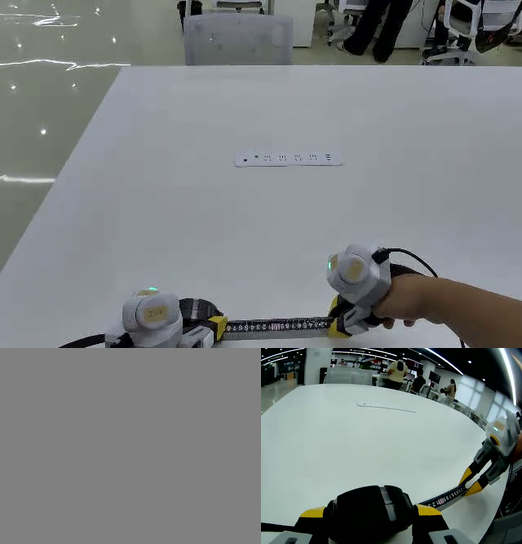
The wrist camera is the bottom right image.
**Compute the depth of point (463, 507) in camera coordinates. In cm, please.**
Roughly 18.9 centimetres

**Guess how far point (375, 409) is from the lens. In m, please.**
Roughly 0.466 metres

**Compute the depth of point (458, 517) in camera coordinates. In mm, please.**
Roughly 167 millimetres

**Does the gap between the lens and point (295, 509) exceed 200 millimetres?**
No

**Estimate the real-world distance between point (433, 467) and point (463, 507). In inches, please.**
Roughly 4.9 inches

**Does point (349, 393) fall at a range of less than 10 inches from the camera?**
No

